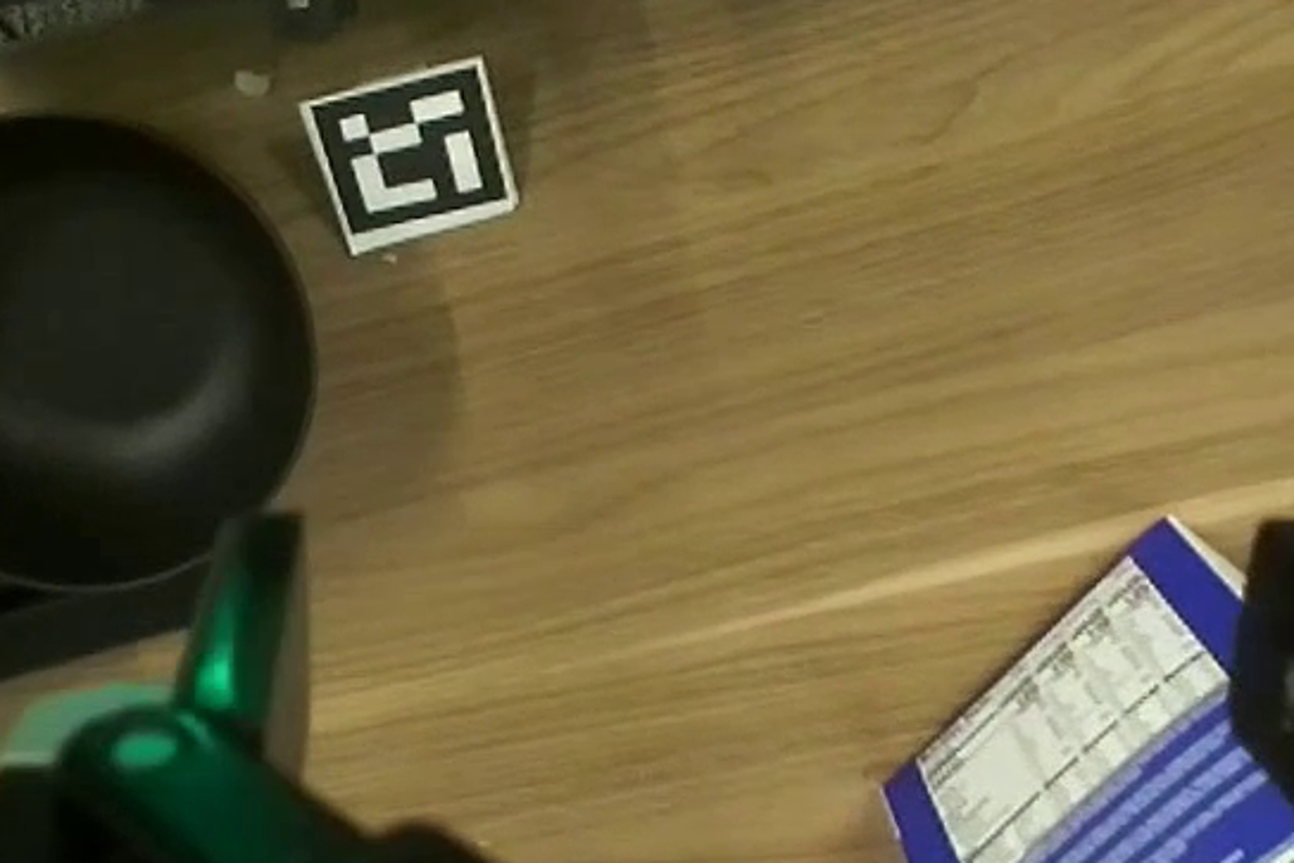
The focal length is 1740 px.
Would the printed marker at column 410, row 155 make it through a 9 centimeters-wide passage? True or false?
true
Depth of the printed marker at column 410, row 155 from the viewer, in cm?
about 63.0 centimeters
